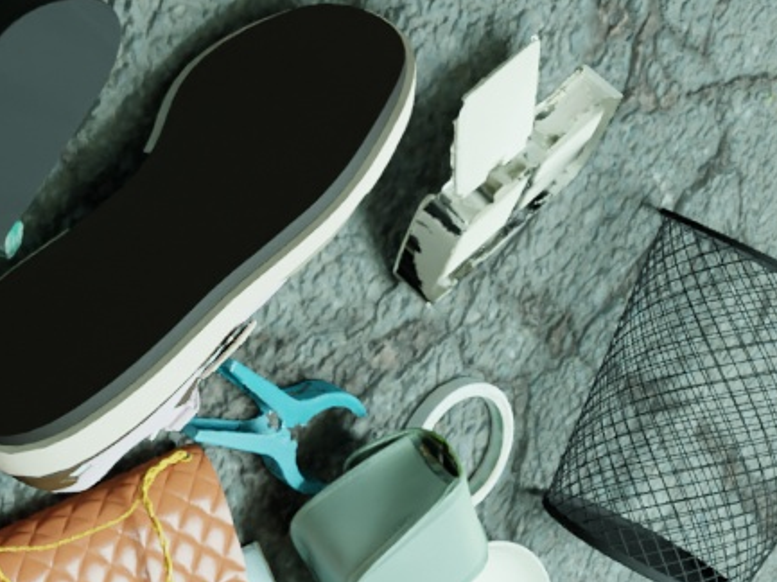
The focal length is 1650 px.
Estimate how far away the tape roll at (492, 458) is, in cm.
104.2
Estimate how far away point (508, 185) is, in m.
0.876
